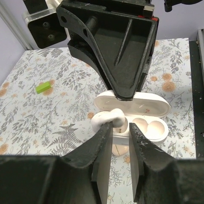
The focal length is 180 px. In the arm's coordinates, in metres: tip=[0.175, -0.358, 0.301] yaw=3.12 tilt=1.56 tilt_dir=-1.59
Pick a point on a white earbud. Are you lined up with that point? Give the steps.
White earbud: at (103, 119)
Going straight down, the gripper lands at: (119, 126)
Error right in the image ≈ -0.012 m
Error up in the image ≈ 0.005 m
Image right, in the arm's axes = (cos(yaw), sin(yaw)) = (cos(3.12), sin(3.12)) = (-1.000, 0.022)
Image up, in the arm's axes = (-sin(yaw), cos(yaw)) = (-0.022, -1.000)
Move = error right × image right + error up × image up = -0.012 × (-1.000, 0.022) + 0.005 × (-0.022, -1.000) = (0.012, -0.005) m
Target = tip + move = (0.175, -0.358) + (0.012, -0.005) = (0.187, -0.363) m
Distance to move = √(0.012² + (-0.005)²) = 0.013 m
Lined up (within 0.02 m)? 0.013 < 0.02, so yes
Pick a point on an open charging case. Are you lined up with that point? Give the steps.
Open charging case: at (146, 106)
Going straight down, the gripper lands at: (119, 126)
Error right in the image ≈ 0.024 m
Error up in the image ≈ 0.017 m
Image right, in the arm's axes = (cos(yaw), sin(yaw)) = (cos(3.12), sin(3.12)) = (-1.000, 0.022)
Image up, in the arm's axes = (-sin(yaw), cos(yaw)) = (-0.022, -1.000)
Move = error right × image right + error up × image up = 0.024 × (-1.000, 0.022) + 0.017 × (-0.022, -1.000) = (-0.024, -0.016) m
Target = tip + move = (0.175, -0.358) + (-0.024, -0.016) = (0.151, -0.374) m
Distance to move = √((-0.024)² + (-0.016)²) = 0.029 m
Lined up (within 0.02 m)? 0.029 ≥ 0.02, so no
